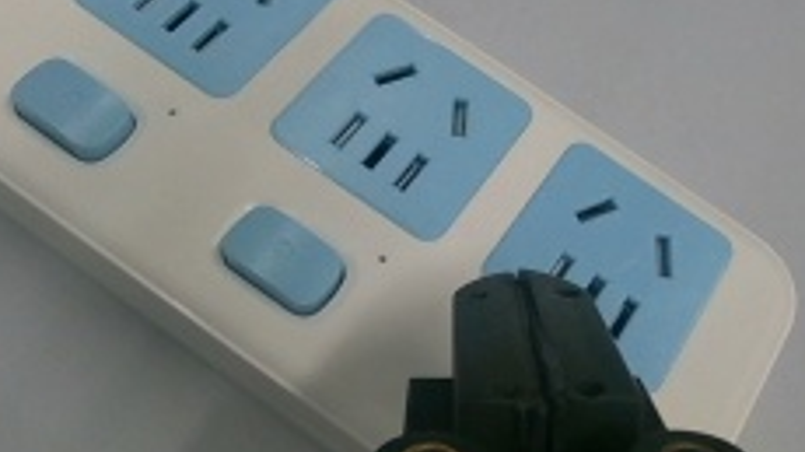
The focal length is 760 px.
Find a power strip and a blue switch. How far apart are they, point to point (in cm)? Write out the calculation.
Power strip: pixel (267, 148), depth ≈ 12.5 cm
Blue switch: pixel (288, 261), depth ≈ 11.9 cm
Difference across the image ≈ 1.9 cm
Depth difference = 12.5 - 11.9 = 0.6 cm
Total distance = sqrt(difference across the image^2 + depth difference^2) = sqrt(1.9^2 + 0.6^2) = 2.0 cm
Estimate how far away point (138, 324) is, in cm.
14.0
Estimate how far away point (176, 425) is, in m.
0.135
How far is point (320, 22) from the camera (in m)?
0.135
